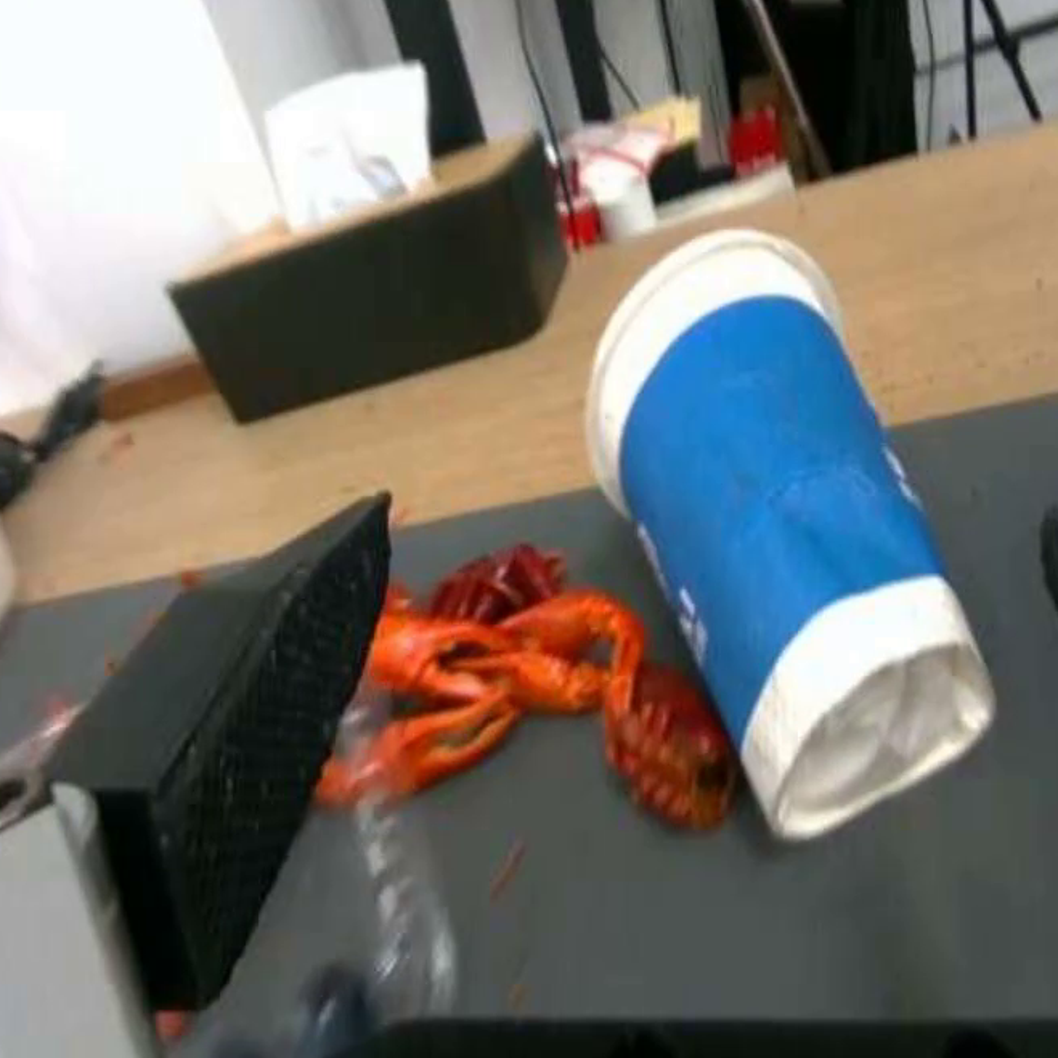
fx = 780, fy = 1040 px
- the black tissue box @ (371, 281) longest visible dimension: 24.1 cm
- farther one between the black tissue box @ (371, 281) and the blue paper cup @ (782, 533): the black tissue box
- point-to-point distance the black tissue box @ (371, 281)–the blue paper cup @ (782, 533): 35.5 cm
